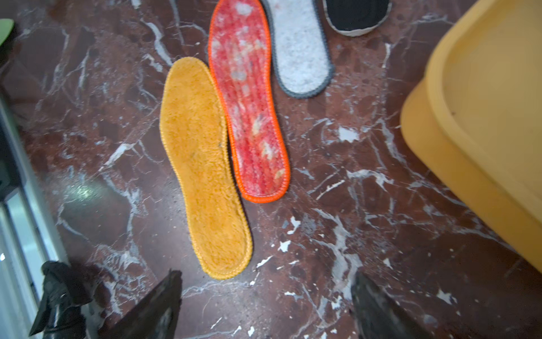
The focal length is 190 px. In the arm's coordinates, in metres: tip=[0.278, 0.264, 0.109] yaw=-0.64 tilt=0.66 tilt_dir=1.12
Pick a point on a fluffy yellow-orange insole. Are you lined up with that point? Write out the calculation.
Fluffy yellow-orange insole: pixel (192, 118)
Going straight down, the gripper lands at: (280, 244)
Error right in the image ≈ -0.099 m
Error up in the image ≈ 0.128 m
Image right, in the arm's axes = (cos(yaw), sin(yaw)) = (cos(-0.64), sin(-0.64)) = (0.802, -0.597)
Image up, in the arm's axes = (-sin(yaw), cos(yaw)) = (0.597, 0.802)
Move = error right * image right + error up * image up = -0.099 * (0.802, -0.597) + 0.128 * (0.597, 0.802) = (-0.003, 0.162) m
Target = tip + move = (0.278, 0.264) + (-0.003, 0.162) = (0.275, 0.426) m
Distance to move = sqrt((-0.003)^2 + 0.162^2) = 0.162 m
Lined up (within 0.02 m)? 0.162 >= 0.02, so no
